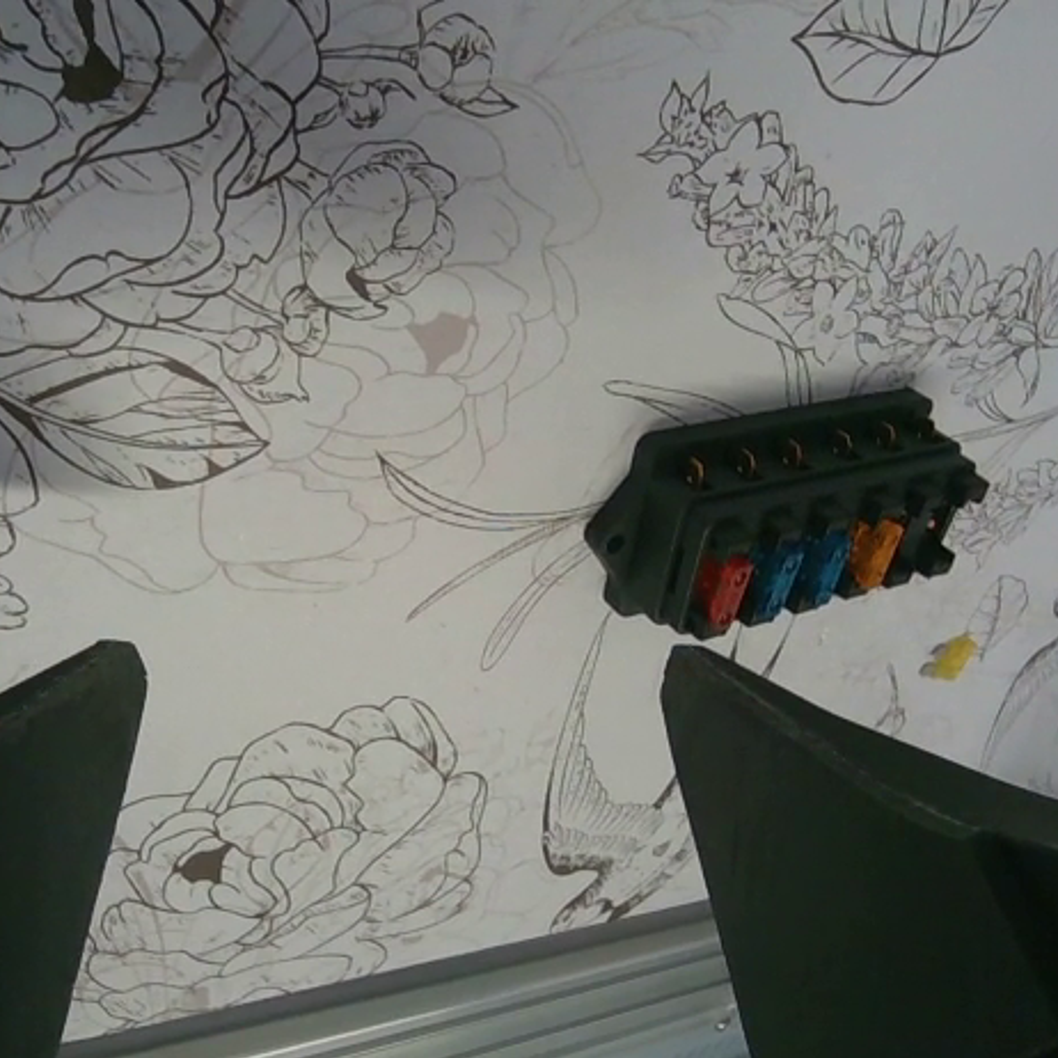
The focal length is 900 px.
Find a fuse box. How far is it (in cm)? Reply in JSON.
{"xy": [759, 516], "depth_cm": 20.9}
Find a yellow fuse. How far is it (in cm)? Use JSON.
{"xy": [875, 543], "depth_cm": 22.3}
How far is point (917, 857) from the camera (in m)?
0.076
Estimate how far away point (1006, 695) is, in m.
0.399
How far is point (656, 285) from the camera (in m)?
0.194
